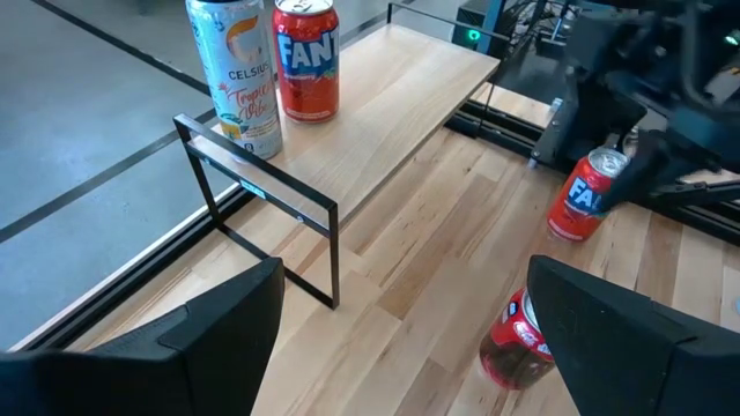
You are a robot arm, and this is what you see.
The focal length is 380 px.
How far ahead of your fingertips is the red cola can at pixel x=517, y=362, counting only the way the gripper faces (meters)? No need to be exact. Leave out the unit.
0.18
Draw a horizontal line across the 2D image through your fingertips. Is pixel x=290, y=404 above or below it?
below
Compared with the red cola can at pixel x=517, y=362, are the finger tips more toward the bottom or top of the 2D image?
top
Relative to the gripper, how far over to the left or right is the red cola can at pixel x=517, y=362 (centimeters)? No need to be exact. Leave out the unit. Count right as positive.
12
